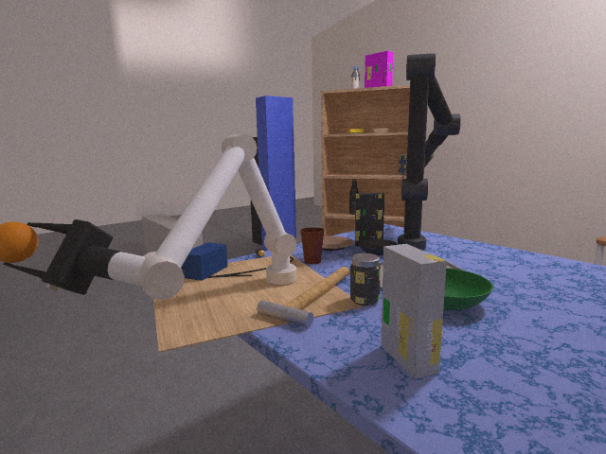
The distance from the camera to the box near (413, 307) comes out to 501 mm.
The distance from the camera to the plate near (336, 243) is 1202 mm.
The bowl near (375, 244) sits 1145 mm from the camera.
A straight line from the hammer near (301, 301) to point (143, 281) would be 320 mm long.
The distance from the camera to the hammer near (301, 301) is 719 mm.
